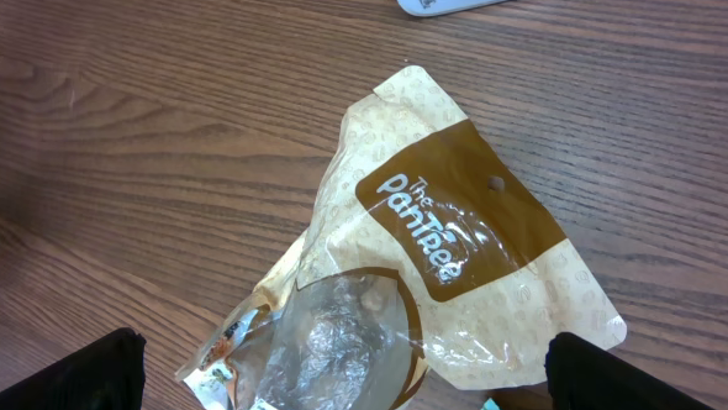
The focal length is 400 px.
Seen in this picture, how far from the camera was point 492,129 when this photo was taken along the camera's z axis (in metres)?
0.213

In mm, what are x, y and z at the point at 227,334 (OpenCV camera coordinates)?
(-76, 72, 221)

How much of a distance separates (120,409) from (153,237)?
8.47 inches

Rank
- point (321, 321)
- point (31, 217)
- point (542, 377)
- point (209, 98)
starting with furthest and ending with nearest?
point (31, 217) → point (209, 98) → point (321, 321) → point (542, 377)

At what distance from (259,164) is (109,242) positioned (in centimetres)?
13.2

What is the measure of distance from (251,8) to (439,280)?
0.209 metres

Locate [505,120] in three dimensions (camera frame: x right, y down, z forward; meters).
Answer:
(0.074, -0.045, 0.212)

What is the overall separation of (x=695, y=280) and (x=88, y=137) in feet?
1.254

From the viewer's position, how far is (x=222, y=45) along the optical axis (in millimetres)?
261

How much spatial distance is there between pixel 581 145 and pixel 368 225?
0.117m

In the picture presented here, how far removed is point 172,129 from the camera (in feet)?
0.884

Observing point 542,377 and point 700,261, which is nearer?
point 542,377

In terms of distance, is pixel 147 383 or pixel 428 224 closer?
pixel 428 224

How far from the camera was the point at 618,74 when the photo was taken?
19.8cm

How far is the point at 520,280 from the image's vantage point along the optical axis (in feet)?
0.534

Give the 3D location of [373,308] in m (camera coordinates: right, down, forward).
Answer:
(0.004, 0.046, 0.179)

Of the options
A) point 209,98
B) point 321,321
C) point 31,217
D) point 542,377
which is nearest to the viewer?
point 542,377

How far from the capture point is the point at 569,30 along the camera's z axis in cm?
20.5

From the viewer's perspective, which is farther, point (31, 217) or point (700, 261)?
point (31, 217)

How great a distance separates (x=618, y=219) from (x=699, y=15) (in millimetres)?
102

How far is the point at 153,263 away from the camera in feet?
0.887

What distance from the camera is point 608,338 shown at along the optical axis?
16.0 cm

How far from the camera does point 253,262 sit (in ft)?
0.820
